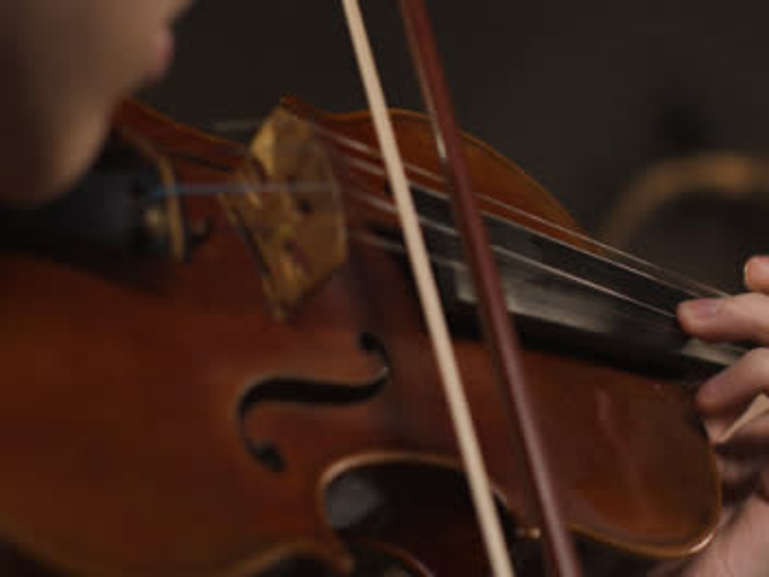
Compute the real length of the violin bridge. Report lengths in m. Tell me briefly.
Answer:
Roughly 0.042 m.
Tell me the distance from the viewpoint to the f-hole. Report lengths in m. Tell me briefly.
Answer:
It's 0.273 m away.
